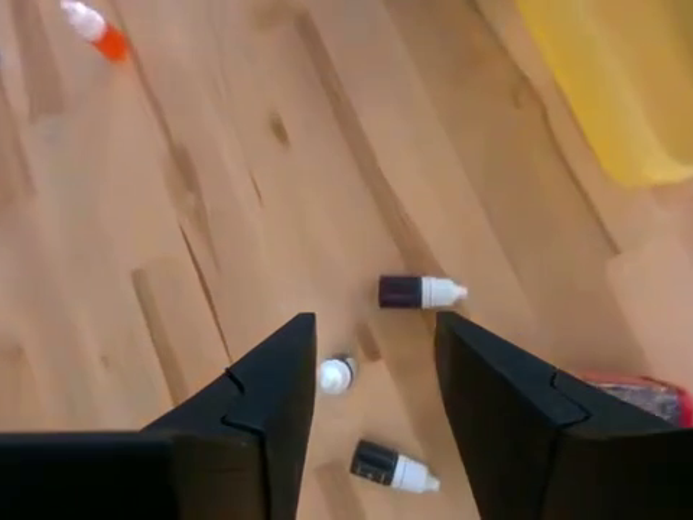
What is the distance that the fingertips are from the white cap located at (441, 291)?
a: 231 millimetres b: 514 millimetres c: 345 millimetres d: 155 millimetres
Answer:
d
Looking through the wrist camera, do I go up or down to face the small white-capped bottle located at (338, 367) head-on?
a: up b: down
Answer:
b
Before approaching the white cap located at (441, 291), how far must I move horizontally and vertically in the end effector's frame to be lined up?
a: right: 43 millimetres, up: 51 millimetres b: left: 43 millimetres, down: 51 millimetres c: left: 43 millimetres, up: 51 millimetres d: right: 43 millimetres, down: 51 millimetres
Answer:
d
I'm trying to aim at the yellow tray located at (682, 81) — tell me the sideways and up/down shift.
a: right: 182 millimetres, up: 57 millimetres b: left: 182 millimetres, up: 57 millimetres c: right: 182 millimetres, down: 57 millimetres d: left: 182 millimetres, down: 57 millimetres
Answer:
a
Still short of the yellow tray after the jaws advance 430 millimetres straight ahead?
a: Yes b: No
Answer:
b
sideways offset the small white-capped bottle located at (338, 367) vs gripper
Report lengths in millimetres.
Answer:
Left: 13 millimetres
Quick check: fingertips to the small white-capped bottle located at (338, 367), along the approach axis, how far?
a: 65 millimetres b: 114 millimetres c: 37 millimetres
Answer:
b
